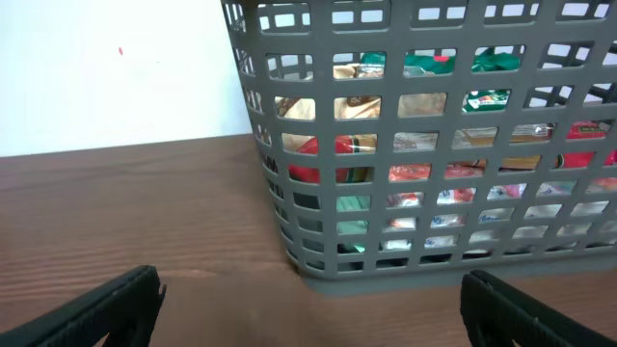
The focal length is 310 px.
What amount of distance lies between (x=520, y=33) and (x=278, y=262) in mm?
274

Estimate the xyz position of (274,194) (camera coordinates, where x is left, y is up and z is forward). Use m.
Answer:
(0.027, -0.015, 0.232)

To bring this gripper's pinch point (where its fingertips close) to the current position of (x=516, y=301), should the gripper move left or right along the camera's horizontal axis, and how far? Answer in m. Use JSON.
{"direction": "right", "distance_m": 0.048}

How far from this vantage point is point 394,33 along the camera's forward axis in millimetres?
149

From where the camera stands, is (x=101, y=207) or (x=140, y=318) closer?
(x=140, y=318)

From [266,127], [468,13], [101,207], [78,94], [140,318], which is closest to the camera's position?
[140,318]

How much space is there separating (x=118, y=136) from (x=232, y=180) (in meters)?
0.292

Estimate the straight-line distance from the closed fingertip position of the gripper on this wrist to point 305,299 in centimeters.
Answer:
20.9

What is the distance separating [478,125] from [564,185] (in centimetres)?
10.7

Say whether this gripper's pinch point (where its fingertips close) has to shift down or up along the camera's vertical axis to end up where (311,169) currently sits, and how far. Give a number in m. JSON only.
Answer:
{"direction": "up", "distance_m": 0.037}

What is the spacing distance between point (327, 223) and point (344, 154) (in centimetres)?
6.0

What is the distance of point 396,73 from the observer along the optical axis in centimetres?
16.1

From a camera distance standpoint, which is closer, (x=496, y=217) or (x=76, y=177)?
(x=496, y=217)

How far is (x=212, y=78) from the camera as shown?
1.838 feet

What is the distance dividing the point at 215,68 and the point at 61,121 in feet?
0.977

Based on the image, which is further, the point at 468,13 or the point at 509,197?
the point at 509,197

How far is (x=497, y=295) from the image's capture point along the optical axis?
0.076 metres

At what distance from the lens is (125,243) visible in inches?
14.05

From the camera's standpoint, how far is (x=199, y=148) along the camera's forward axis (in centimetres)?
55.7

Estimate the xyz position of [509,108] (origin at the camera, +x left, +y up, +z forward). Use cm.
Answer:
(-11.2, 3.7, 17.5)

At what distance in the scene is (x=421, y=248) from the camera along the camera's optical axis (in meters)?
0.251

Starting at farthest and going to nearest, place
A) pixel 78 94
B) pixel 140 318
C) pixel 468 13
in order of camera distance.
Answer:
1. pixel 78 94
2. pixel 468 13
3. pixel 140 318

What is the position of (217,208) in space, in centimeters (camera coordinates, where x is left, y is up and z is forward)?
(12.2, -4.5, 40.8)

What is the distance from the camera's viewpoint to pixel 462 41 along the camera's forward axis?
0.153 metres

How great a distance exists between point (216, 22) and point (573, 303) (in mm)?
583

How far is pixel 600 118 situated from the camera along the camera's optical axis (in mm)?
184

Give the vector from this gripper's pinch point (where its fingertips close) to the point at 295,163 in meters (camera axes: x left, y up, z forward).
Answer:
(0.009, 0.041, 0.102)
